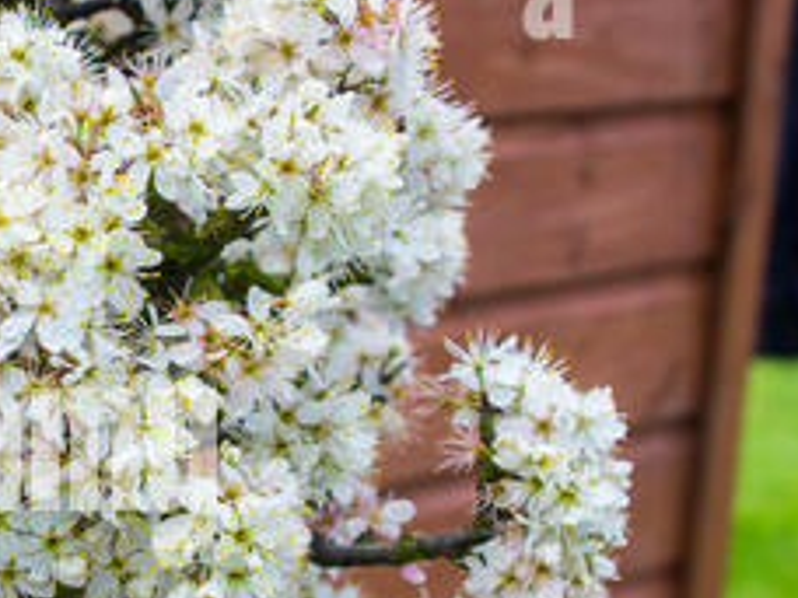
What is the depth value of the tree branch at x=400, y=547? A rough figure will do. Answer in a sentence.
Judging by eye, the tree branch at x=400, y=547 is 59cm from the camera.
